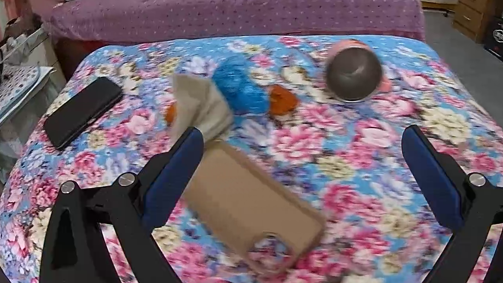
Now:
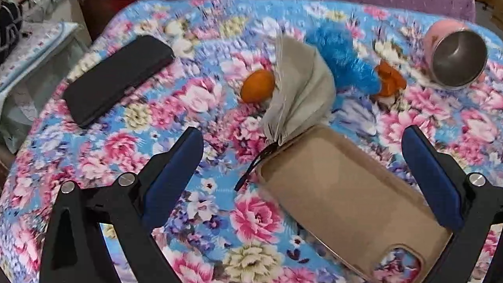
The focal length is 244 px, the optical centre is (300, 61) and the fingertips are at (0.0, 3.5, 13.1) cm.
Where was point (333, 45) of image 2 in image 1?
[224, 77]
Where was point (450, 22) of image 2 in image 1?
[340, 42]
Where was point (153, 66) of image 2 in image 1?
[108, 102]
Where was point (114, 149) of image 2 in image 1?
[80, 163]
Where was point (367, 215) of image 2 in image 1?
[246, 208]
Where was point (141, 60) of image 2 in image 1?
[99, 97]
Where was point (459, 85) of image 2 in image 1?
[357, 99]
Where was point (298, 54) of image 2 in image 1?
[192, 86]
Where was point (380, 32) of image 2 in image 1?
[289, 59]
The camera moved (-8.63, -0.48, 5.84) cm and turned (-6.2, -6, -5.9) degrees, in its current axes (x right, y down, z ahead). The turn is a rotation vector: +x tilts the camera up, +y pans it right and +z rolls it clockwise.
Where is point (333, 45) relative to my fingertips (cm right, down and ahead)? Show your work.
Match in image 1: (224, 77)
Lens distortion: small
Without the rotation = (224, 77) rotated by (6.2, 6, 5.9) degrees = (251, 44)
Shift in x = 251 - 333 = -82 px
Pixels from centre = 251 - 300 = -49 px
Depth = (focal length * move right - pixels from centre * move ahead) / shift = (244 * (-8.63) - (-49) * 5.84) / (-82) = (-2105.72 - (-286.16)) / (-82) = -1819.56 / (-82) = 22.2 cm
Right of the camera = (x - centre x) * depth / focal length = (333 - 300) * 22.2 / 244 = 3.0 cm
Down from the camera = (y - centre y) * depth / focal length = (45 - 61) * 22.2 / 244 = -1.5 cm
From the fingertips = (right, down, depth) - fingertips = (3.0, -1.5, 22.2) - (0.0, 3.5, 13.1) = (3.0, -5.0, 9.1) cm
Between the fingers? no
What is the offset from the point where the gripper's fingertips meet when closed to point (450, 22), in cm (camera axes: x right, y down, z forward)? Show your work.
Match in image 1: (340, 42)
Lens distortion: too large to triangulate
Depth ≈ 24.6 cm
Right of the camera ≈ 17.6 cm
Down from the camera ≈ -4.6 cm
From the fingertips = (right, down, depth) - fingertips = (17.6, -4.6, 24.6) - (0.0, 3.5, 13.1) = (17.6, -8.1, 11.5) cm
Between the fingers? no
